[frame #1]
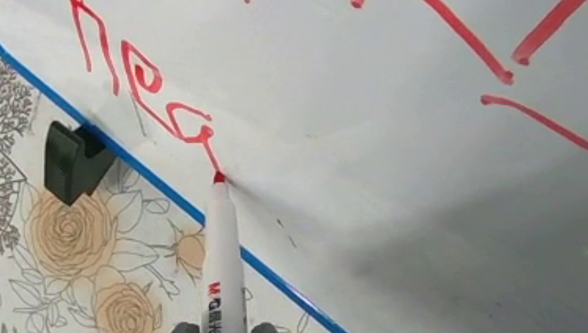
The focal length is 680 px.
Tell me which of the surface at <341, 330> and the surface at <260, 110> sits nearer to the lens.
the surface at <260, 110>
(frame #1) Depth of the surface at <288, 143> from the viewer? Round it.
about 16 cm
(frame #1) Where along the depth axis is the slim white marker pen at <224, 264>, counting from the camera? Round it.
about 15 cm
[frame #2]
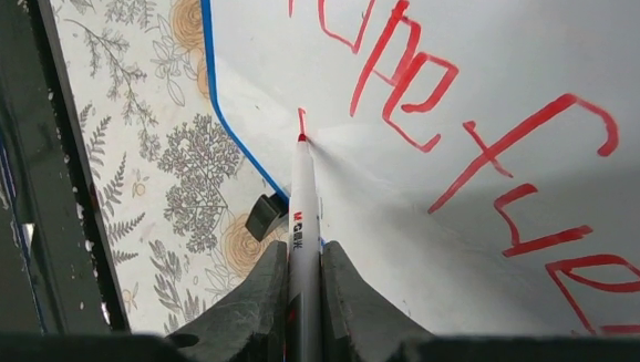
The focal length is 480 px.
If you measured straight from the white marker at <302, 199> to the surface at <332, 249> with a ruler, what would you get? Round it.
about 3 cm
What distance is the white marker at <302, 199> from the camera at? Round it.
about 16 cm
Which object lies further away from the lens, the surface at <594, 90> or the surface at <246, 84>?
the surface at <246, 84>
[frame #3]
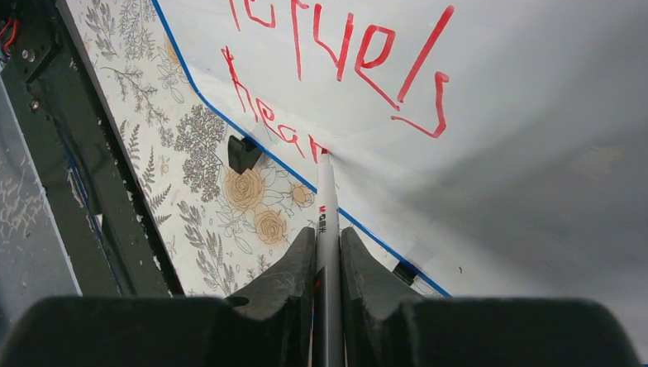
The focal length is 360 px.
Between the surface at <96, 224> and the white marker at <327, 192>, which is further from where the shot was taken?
the surface at <96, 224>
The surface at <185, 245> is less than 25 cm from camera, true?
no
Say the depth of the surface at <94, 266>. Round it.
about 38 cm
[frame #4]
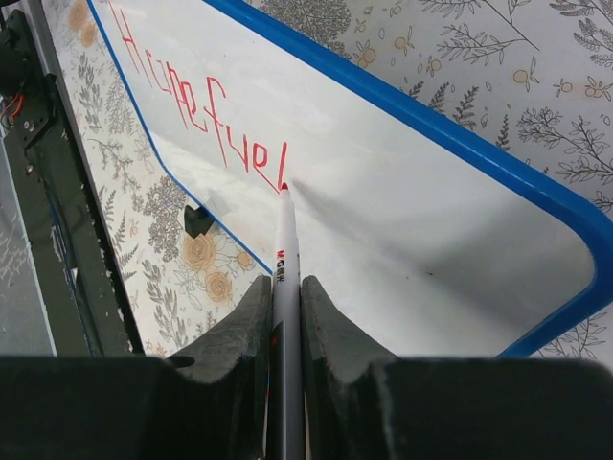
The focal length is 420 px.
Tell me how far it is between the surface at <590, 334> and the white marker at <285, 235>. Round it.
about 20 cm
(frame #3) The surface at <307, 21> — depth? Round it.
about 13 cm
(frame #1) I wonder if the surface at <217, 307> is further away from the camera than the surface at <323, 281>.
no
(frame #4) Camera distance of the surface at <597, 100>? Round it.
about 25 cm
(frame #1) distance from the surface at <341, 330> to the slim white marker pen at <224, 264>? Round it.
about 7 cm
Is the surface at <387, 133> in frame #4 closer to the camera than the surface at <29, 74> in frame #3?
yes
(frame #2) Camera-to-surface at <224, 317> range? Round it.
about 9 cm
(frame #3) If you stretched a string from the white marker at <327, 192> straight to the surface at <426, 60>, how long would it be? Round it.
about 7 cm
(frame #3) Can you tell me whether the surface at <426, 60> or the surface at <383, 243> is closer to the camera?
the surface at <426, 60>
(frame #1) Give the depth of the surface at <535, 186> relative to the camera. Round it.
about 12 cm
